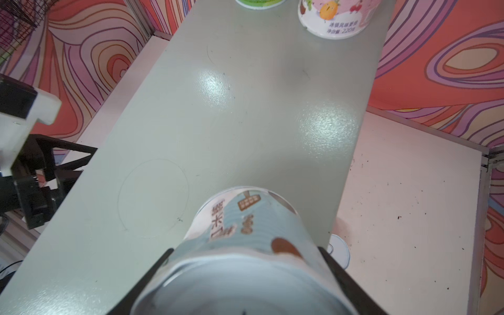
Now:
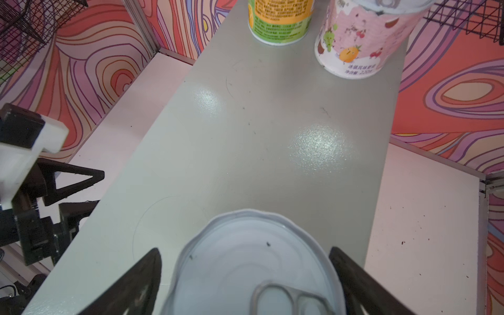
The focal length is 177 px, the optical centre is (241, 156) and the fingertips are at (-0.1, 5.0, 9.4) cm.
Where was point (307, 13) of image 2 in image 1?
out of view
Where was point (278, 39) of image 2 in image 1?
[260, 2]
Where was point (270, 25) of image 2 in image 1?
out of view
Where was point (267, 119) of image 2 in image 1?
[247, 84]
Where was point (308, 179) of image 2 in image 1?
[287, 143]
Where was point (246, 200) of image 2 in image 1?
[225, 164]
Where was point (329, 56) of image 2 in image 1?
[310, 15]
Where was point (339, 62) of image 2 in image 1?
[320, 20]
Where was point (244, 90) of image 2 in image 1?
[225, 57]
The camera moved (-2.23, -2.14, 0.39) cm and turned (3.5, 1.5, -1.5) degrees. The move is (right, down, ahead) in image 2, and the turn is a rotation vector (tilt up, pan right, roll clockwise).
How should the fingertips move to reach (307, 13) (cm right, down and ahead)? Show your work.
Match in image 1: out of view, so can't triangulate
Estimated depth ≈ 18.1 cm
Right of the camera ≈ 6.8 cm
Down from the camera ≈ -13.8 cm
Offset = (right, down, depth) − fingertips = (6.8, -13.8, 18.1) − (-0.1, 5.0, 9.4) = (6.9, -18.8, 8.7) cm
Between the fingers? no
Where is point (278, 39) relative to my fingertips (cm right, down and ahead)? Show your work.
Match in image 1: (260, 2)
Lens distortion: small
Corrected for the turn = (260, 2) rotated by (-3.5, -1.5, 1.5) degrees = (258, 21)
Shift in x = 258 − 278 = -20 px
Pixels from centre = 258 − 241 = 17 px
Depth = (focal length × move right − pixels from centre × move ahead) ÷ shift = (177 × (-2.23) − 17 × 0.39) ÷ (-20) = (-394.71 − 6.63) ÷ (-20) = -401.34 ÷ (-20) = 20.1 cm
Right of the camera ≈ 4.3 cm
Down from the camera ≈ -12.6 cm
Offset = (right, down, depth) − fingertips = (4.3, -12.6, 20.1) − (-0.1, 5.0, 9.4) = (4.4, -17.6, 10.7) cm
Between the fingers? no
